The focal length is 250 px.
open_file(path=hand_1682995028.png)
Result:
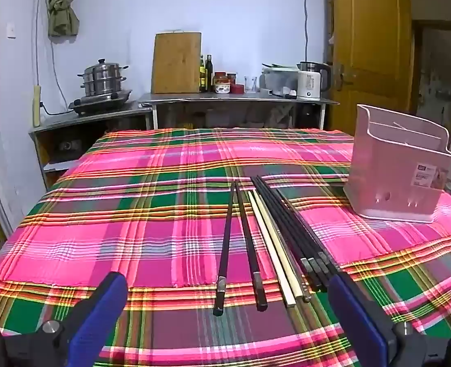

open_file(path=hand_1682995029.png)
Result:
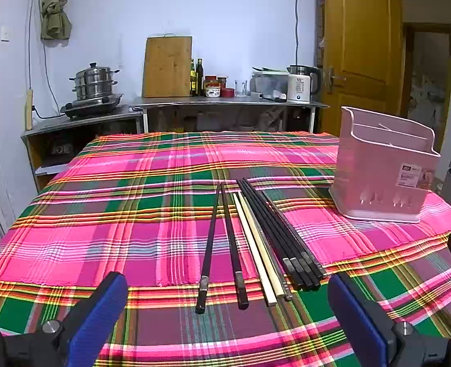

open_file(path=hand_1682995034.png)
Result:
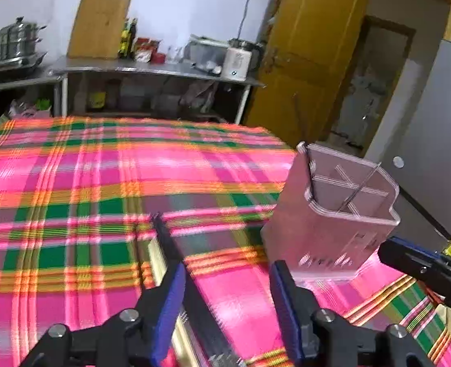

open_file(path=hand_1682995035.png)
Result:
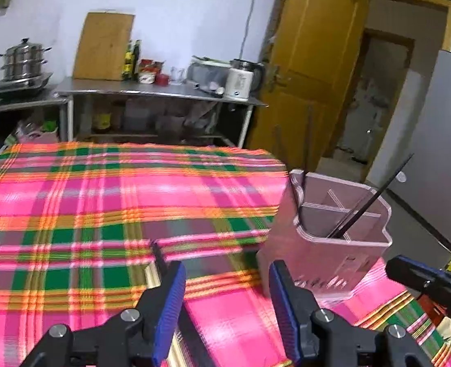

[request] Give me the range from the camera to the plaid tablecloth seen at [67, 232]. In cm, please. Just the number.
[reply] 30.2
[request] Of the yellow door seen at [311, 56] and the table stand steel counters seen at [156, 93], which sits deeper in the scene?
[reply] yellow door
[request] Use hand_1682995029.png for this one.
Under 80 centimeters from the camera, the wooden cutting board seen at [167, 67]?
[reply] Nope
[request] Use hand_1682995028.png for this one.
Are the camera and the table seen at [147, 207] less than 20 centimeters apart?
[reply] Nope
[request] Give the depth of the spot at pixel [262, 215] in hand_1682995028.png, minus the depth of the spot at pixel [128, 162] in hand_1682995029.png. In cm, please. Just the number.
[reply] -17.4
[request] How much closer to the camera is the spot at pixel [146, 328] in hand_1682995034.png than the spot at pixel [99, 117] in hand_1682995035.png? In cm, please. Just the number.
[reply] 128.4
